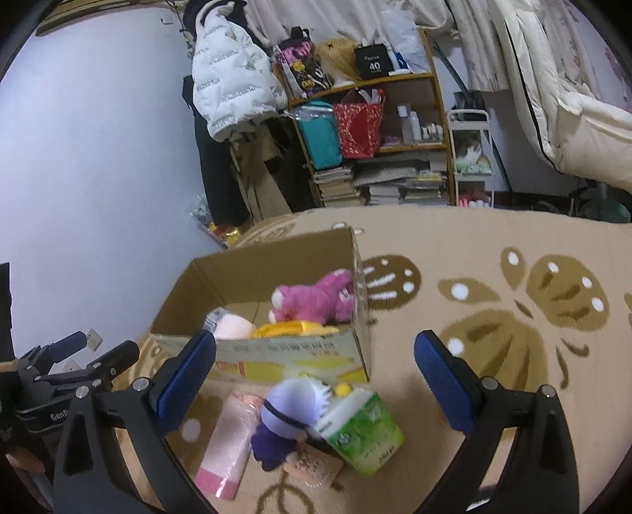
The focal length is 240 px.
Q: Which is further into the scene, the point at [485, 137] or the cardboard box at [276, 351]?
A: the point at [485, 137]
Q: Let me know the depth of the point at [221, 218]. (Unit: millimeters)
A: 1170 mm
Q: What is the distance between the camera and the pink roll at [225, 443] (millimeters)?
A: 199 mm
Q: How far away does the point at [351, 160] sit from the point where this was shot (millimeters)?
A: 1103 mm
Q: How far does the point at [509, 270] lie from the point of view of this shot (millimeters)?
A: 278 mm
